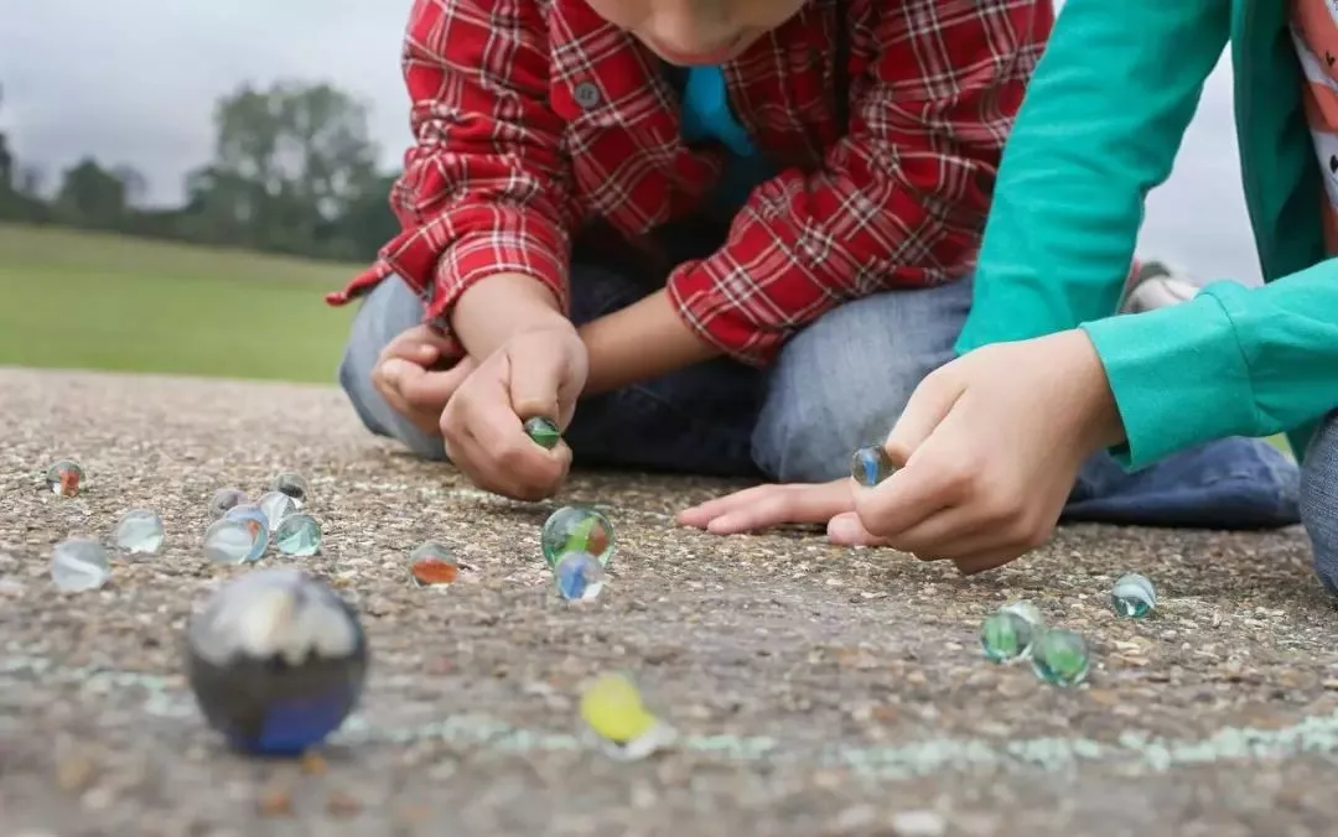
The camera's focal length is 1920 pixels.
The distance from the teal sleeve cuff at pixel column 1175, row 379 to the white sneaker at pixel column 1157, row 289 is 32 centimeters.
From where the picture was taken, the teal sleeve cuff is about 74 centimeters away.
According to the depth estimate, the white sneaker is 105 centimeters from the camera.
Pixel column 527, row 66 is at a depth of 97 centimeters.
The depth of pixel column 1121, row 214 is 87 centimeters.
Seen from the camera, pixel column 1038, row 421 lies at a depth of 73 centimeters.
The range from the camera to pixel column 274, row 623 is 56 centimeters.
